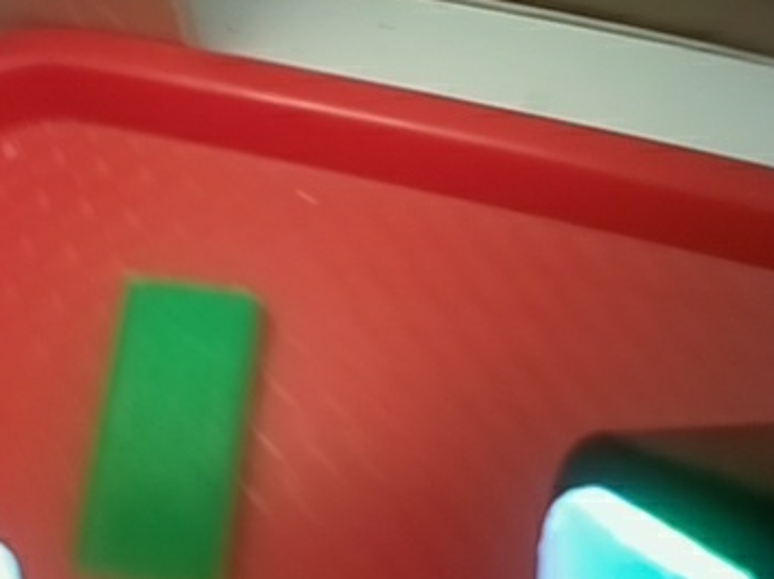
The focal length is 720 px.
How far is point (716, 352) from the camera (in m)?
0.16
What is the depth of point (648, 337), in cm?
15.9
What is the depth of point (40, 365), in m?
0.16
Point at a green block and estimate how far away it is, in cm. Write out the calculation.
Location: (162, 481)
Opposite edges: (101, 425), (239, 446)
Span in the image = √((239 - 101)² + (446 - 425)²) = 140 px
Physical span ≈ 2.8 cm
Depth = focal length × physical span / span in the image = 720 × 2.8 / 140 = 14.4 cm
